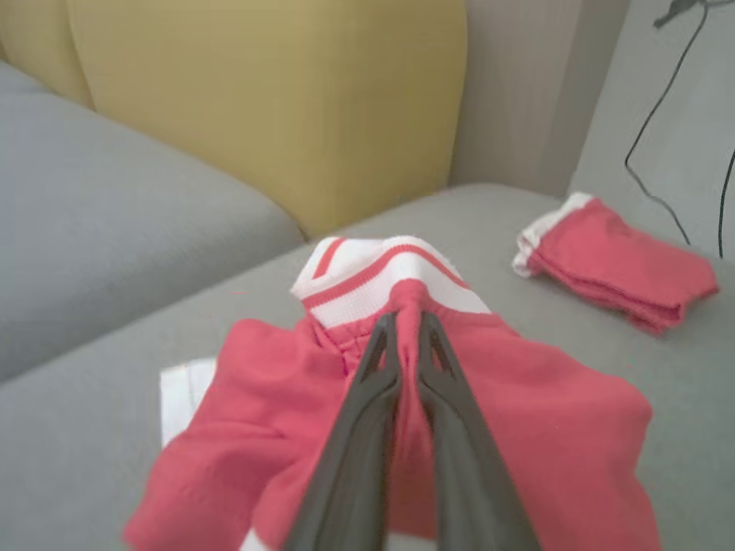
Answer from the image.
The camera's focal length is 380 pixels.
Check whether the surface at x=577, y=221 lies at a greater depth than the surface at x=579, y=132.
no
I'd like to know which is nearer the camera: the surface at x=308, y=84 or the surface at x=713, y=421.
surface at x=713, y=421
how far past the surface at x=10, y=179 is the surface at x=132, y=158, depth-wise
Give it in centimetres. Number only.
10.1
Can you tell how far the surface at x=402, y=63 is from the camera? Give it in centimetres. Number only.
47.6
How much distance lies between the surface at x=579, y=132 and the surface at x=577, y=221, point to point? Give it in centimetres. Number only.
43.7
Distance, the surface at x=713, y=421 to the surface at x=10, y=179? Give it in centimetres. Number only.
88.7
